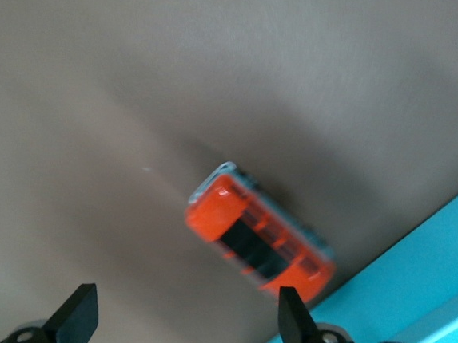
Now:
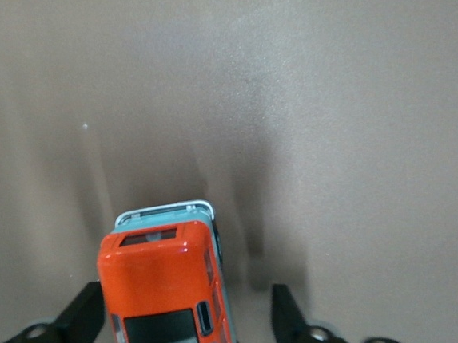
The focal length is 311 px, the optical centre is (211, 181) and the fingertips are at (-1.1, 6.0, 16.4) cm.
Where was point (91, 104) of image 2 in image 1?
[141, 156]
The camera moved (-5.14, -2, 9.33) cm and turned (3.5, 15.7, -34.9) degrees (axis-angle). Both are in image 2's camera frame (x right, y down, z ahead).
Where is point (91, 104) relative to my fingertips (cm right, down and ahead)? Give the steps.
Match in image 1: (141, 156)
Lens distortion: small, but the parallax is too slight for a reliable depth
Estimated depth ≈ 16.1 cm
Right of the camera = (x - centre x) × depth / focal length = (91 - 211) × 16.1 / 311 = -6.2 cm
Down from the camera = (y - centre y) × depth / focal length = (104 - 181) × 16.1 / 311 = -4.0 cm
From the fingertips = (right, down, depth) - fingertips = (-6.2, -4.0, 16.1) - (-1.1, 6.0, 16.4) = (-5.1, -10.0, -0.3) cm
Would the fingertips close on that exact spot? no
